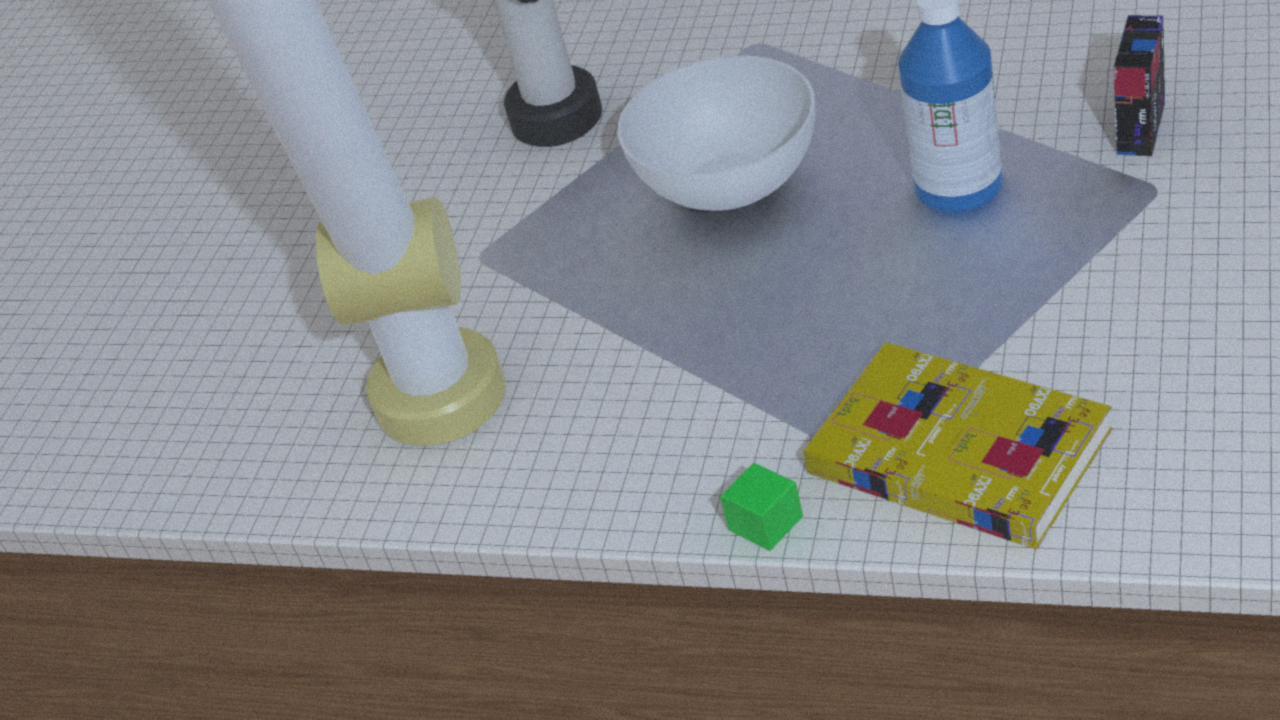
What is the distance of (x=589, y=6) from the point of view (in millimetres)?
1821

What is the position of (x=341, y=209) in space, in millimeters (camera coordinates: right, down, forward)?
(-198, -100, 1255)

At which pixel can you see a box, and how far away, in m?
[1139,85], 1.443 m

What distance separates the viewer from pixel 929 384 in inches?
51.89

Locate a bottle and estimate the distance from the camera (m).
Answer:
[950, 110], 1.419 m

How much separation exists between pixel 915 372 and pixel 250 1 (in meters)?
0.527

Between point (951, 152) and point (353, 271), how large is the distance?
0.467m

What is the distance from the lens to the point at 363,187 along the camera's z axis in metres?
1.246

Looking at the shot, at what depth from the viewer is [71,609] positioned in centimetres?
226.2

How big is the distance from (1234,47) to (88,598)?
1460 millimetres

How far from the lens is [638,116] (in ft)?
5.155

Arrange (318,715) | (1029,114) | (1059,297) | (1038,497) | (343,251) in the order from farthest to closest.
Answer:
1. (318,715)
2. (1029,114)
3. (1059,297)
4. (343,251)
5. (1038,497)

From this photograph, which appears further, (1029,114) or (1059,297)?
(1029,114)

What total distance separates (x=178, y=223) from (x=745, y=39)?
53.9 cm

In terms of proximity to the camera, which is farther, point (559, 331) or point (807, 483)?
point (559, 331)

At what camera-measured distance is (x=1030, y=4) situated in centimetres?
167.3

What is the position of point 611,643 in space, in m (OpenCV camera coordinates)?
(-0.031, 0.309, 2.055)

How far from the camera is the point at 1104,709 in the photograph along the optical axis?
1866 millimetres

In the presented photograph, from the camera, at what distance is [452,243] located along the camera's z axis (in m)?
1.373
